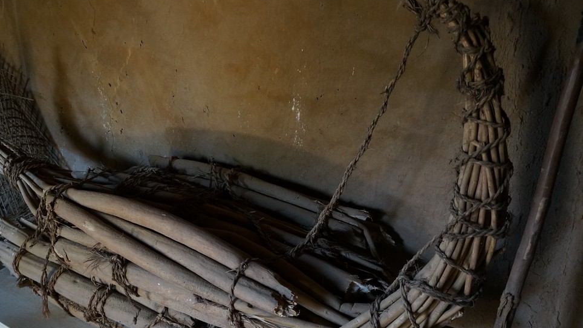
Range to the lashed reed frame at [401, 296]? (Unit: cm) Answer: 174.8 centimeters.
